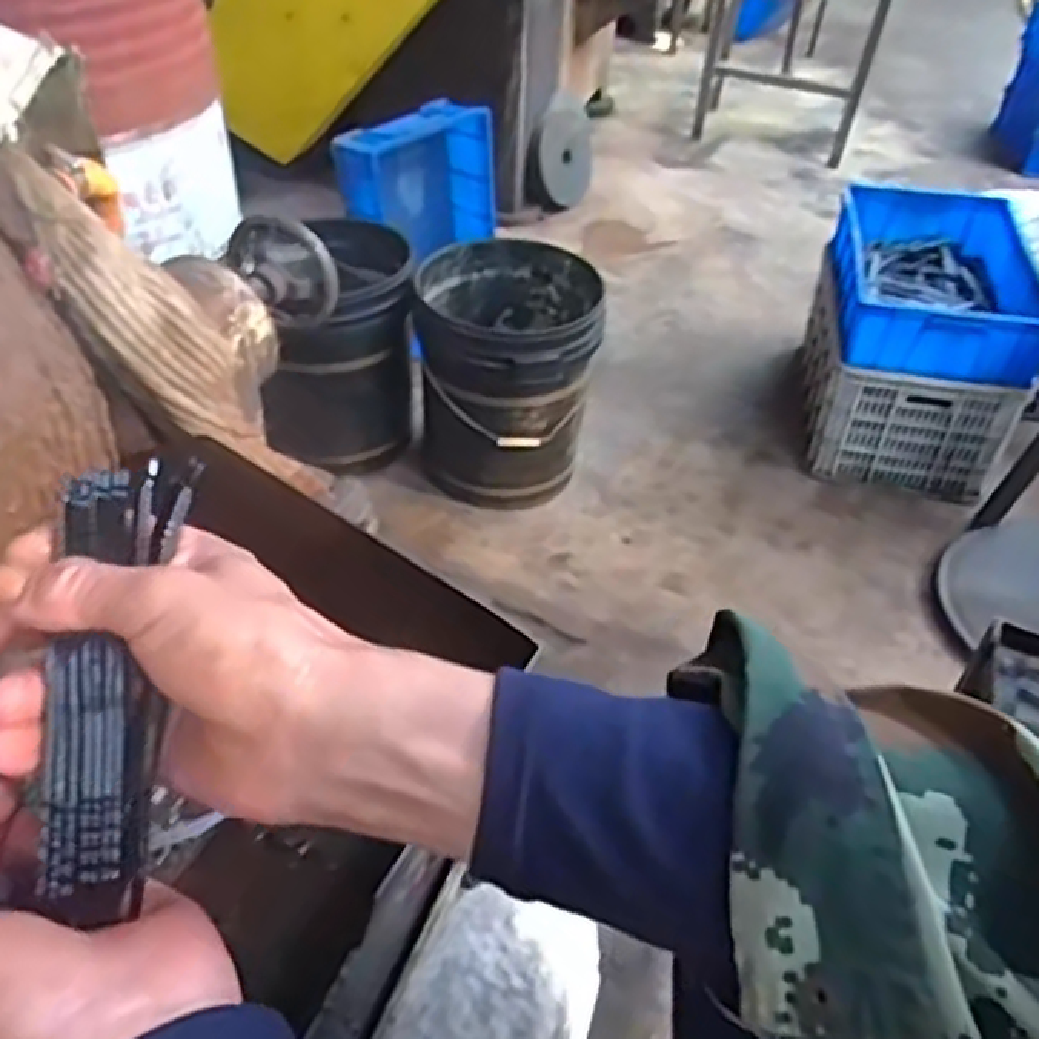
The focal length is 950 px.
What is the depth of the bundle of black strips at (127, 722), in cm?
33.1
